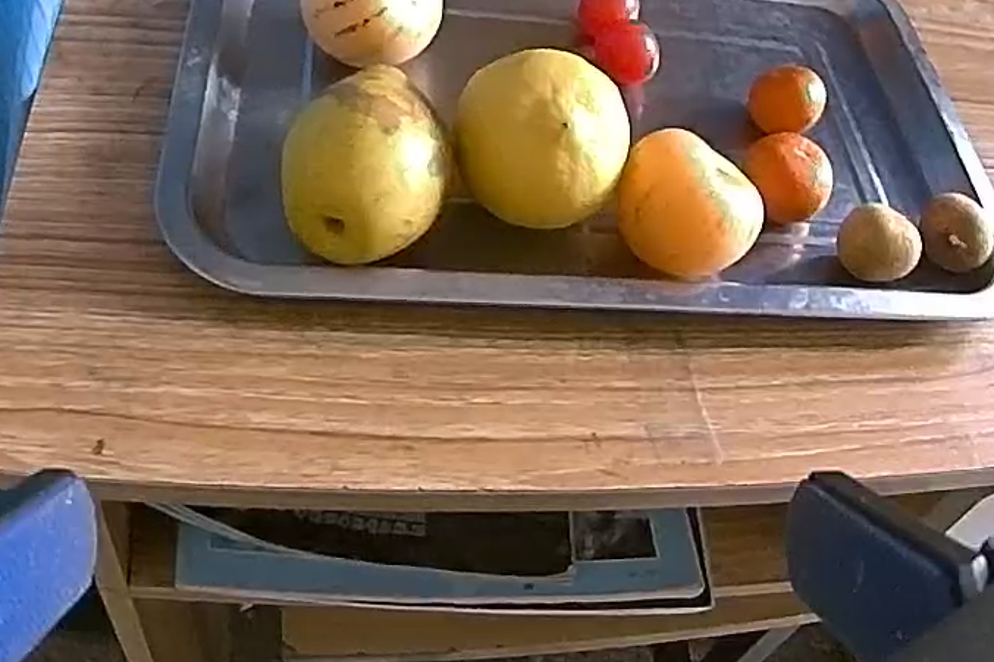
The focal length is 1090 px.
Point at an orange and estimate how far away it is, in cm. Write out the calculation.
Location: (687, 201)
Opposite edges: (629, 154), (737, 262)
Size in pixels = √((737 − 629)² + (262 − 154)²) = 153 px
True size ≈ 4.8 cm
Depth = focal length × true size / size in pixels = 1090 × 4.8 / 153 = 34.2 cm
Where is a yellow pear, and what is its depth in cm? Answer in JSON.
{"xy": [366, 163], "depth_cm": 30.3}
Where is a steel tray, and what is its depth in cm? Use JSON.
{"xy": [226, 110], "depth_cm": 37.2}
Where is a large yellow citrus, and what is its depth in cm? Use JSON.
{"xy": [543, 137], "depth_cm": 32.0}
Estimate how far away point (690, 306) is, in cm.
32.6
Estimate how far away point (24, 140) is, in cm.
35.2
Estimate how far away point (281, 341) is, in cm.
31.5
